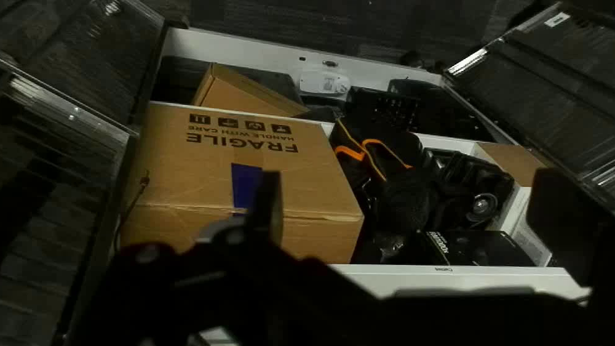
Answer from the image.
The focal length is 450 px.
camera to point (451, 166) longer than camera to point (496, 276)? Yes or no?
Yes

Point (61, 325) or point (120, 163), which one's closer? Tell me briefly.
The nearer one is point (61, 325).

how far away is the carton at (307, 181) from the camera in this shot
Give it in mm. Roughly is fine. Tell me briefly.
614 mm from the camera.

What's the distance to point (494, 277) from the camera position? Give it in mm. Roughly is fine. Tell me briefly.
563 mm from the camera.

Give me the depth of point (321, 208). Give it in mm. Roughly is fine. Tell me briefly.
Its depth is about 574 mm.

